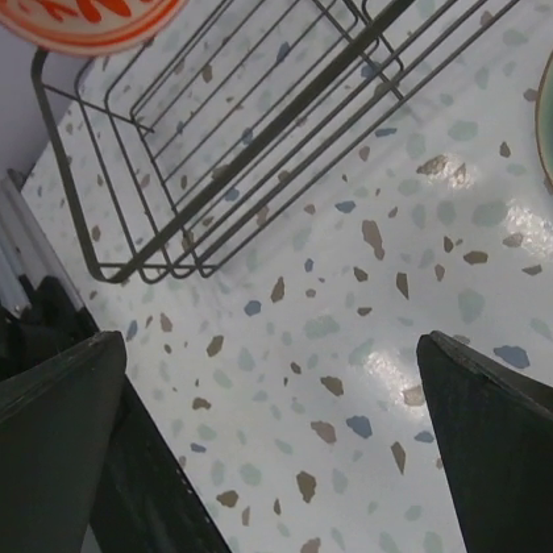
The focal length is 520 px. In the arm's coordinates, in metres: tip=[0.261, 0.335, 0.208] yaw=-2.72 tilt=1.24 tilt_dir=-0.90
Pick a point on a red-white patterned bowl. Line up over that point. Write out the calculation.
Red-white patterned bowl: at (92, 7)
Going straight down, the gripper lands at: (464, 389)
Offset right in the picture ≈ -0.038 m
Offset up in the picture ≈ 0.107 m
Picture right, in the arm's axes = (cos(yaw), sin(yaw)) = (cos(-2.72), sin(-2.72)) = (-0.912, -0.409)
Picture up, in the arm's axes = (-sin(yaw), cos(yaw)) = (0.409, -0.912)
Move = offset right · picture right + offset up · picture up = -0.038 · (-0.912, -0.409) + 0.107 · (0.409, -0.912) = (0.078, -0.082) m
New position = tip + move = (0.261, 0.335) + (0.078, -0.082) = (0.339, 0.253) m
Distance to move = √(0.078² + (-0.082)²) = 0.113 m
Lined up before moving (within 0.02 m)? 0.113 ≥ 0.02, so no
